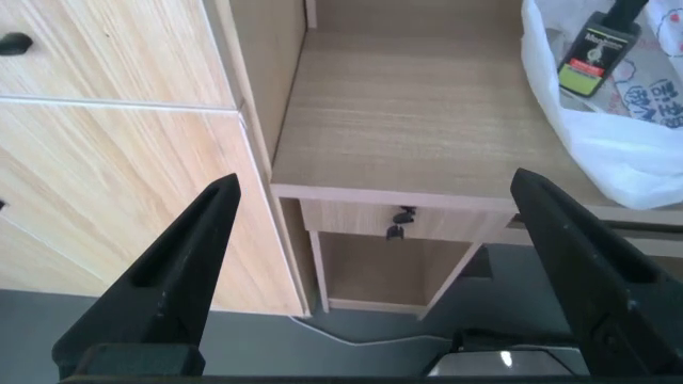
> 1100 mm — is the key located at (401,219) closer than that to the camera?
Yes
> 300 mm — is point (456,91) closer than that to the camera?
No
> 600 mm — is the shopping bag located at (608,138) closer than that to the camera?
Yes
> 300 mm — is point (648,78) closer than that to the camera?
No
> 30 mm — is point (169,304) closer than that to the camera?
No
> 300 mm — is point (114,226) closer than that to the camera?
No
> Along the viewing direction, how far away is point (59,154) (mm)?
416
